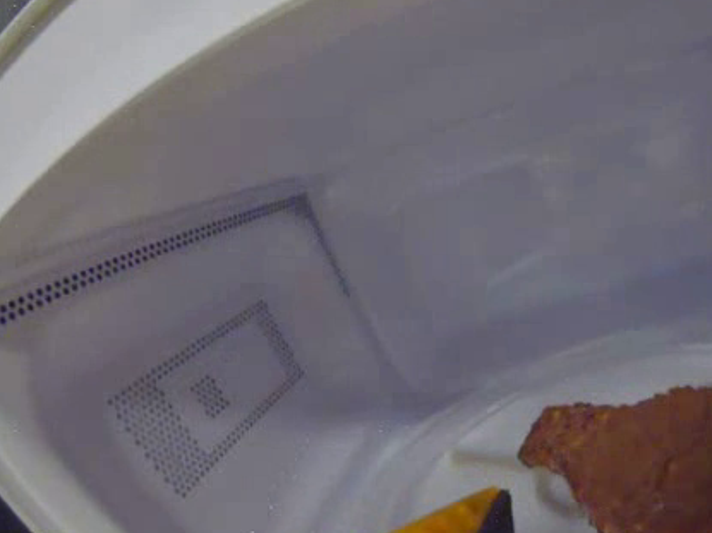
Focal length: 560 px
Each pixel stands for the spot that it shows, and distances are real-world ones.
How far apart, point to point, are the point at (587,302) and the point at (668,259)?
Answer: ~5.6 centimeters.
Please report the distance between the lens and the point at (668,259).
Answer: ~26.9 centimeters.
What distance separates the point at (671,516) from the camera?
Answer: ~8.7 centimeters.
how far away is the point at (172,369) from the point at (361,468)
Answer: ~11.0 centimeters.
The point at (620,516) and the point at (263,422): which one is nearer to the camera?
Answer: The point at (620,516).
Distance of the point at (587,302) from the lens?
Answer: ~29.5 centimeters.
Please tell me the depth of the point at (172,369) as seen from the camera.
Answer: ~23.7 centimeters.
